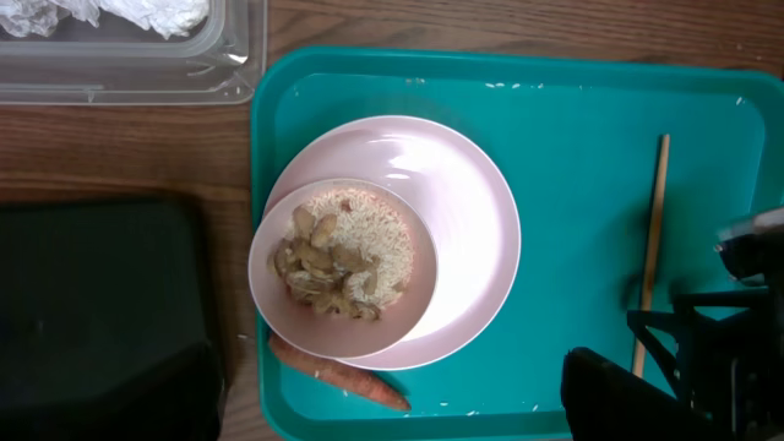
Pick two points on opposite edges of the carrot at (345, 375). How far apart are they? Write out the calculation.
Real size ≈ 11.8 cm
Endpoints: (268, 345), (407, 400)
Apparent size = √((407 - 268)² + (400 - 345)²) = 149 px
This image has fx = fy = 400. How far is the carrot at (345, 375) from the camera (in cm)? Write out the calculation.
Depth = focal length × real size / apparent size = 400 × 11.8 / 149 = 31.7 cm
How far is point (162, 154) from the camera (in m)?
0.28
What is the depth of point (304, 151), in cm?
26.0
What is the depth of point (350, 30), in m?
0.28
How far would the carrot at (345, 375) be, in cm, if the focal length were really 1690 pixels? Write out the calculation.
Depth = focal length × real size / apparent size = 1690 × 11.8 / 149 = 133.8 cm
